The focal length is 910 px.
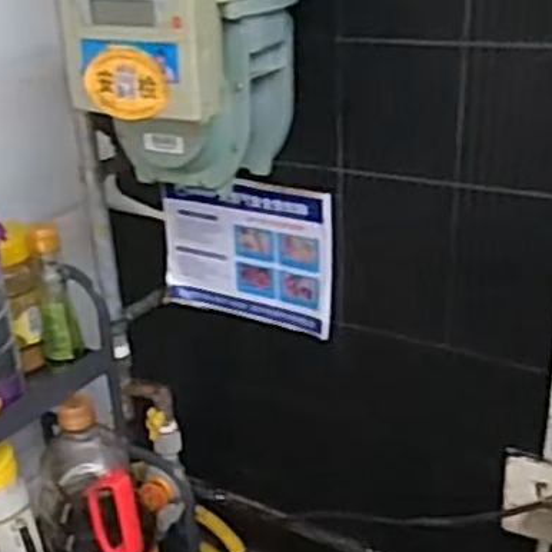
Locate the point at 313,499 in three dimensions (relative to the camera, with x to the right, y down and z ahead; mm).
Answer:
(44, 262, 1050)

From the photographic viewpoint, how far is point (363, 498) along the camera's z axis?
102.2 centimetres

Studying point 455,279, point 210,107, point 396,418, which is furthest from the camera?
point 396,418

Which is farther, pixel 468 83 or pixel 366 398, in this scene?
pixel 366 398

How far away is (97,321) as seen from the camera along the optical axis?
886 mm

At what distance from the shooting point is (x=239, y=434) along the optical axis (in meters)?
1.083

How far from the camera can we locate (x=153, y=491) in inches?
39.19

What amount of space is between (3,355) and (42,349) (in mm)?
96

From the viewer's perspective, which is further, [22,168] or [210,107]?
[22,168]

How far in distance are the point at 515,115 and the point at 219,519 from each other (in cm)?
59.0

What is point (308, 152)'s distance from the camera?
33.82 inches

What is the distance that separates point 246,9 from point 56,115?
11.90 inches

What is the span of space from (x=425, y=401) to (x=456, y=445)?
56mm

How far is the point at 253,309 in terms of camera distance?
38.53 inches

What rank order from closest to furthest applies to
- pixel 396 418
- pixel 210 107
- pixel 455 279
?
pixel 210 107, pixel 455 279, pixel 396 418

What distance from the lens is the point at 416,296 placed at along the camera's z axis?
861 millimetres

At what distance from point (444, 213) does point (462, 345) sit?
4.81 inches

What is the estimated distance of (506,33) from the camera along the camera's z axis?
0.727m

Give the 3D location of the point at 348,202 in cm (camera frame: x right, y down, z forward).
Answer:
(6.5, -6.6, 86.3)

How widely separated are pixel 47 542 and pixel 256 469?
0.952ft

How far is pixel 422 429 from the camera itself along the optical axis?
982 millimetres

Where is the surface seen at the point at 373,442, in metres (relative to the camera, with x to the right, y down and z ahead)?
(0.108, 0.186, 1.015)

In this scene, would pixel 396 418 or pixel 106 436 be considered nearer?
pixel 106 436
